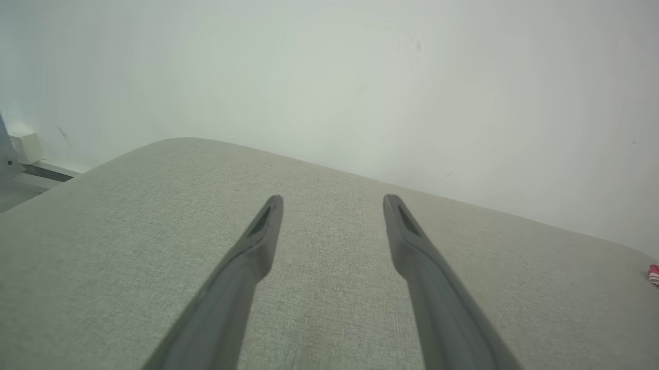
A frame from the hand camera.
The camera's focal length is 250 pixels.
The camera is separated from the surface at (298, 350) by 18.2 cm.
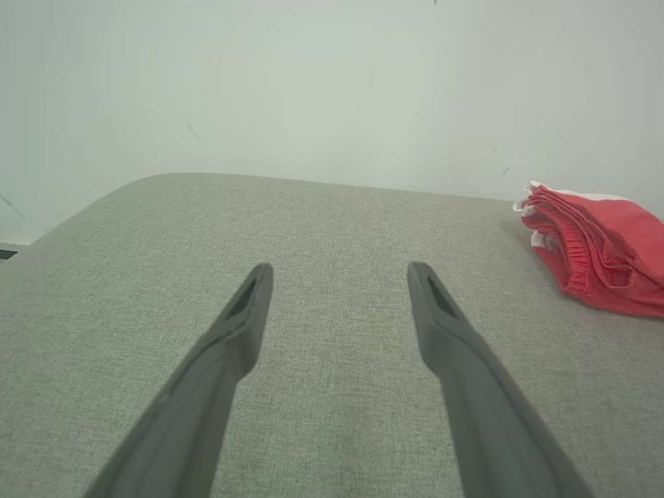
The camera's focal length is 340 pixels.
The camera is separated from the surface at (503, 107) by 58.1 cm.
